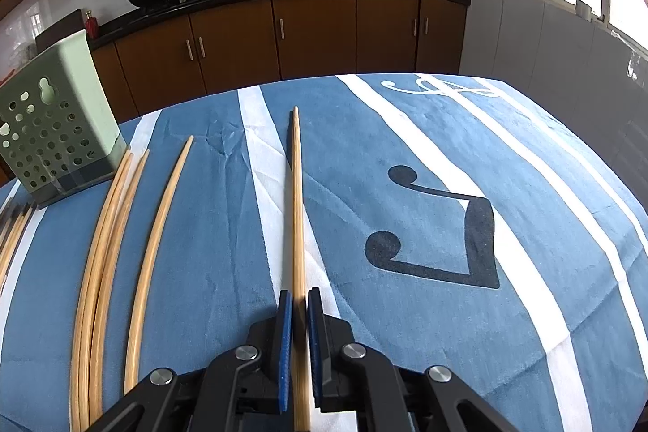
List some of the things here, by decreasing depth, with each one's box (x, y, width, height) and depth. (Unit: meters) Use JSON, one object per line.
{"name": "brown wooden cabinet", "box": [116, 16, 90, 98], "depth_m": 1.043}
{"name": "brown wooden cabinet", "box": [92, 43, 47, 81], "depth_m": 0.909}

